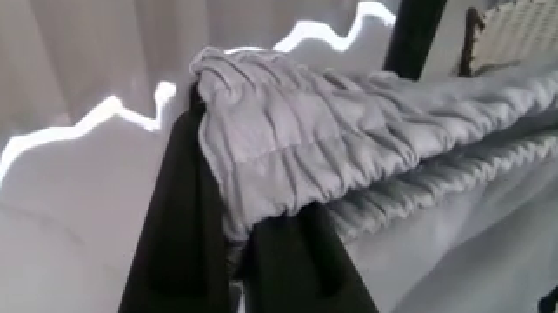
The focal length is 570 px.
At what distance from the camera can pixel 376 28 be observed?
1.68m

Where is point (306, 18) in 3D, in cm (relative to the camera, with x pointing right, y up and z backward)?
(7.5, 38.4, -158.5)

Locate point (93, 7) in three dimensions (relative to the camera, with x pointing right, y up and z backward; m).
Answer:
(-0.397, 0.322, -1.154)

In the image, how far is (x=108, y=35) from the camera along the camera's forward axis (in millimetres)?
1222

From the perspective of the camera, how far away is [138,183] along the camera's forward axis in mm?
1293

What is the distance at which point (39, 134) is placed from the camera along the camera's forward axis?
52.48 inches

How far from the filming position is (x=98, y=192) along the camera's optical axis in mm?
1272

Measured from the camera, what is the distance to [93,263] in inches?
45.61

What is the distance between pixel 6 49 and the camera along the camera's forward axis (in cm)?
111.4

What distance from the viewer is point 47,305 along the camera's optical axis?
3.587ft

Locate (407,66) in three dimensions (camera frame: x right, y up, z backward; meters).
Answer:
(0.148, 0.106, -0.693)

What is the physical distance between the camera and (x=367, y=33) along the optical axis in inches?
65.52

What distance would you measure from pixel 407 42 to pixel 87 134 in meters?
0.95
